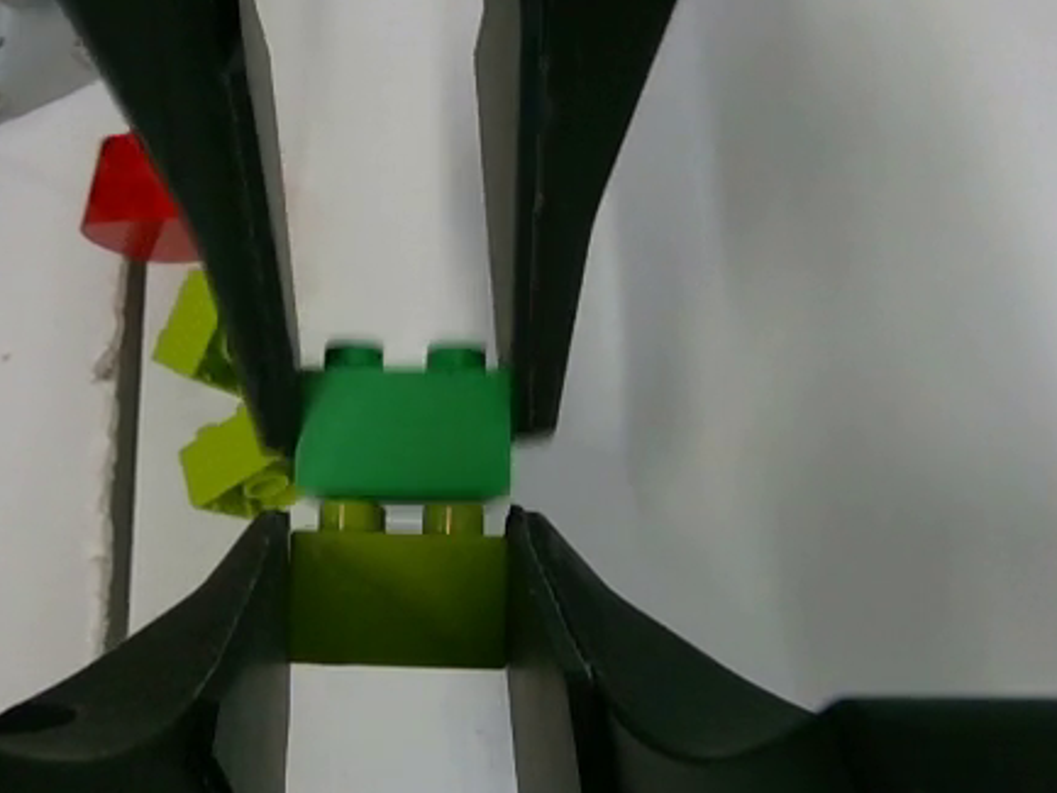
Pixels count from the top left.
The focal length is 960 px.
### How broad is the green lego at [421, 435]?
The green lego at [421, 435]: about 2 cm.

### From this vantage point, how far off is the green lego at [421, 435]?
Approximately 14 cm.

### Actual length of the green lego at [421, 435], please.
Probably 3 cm.

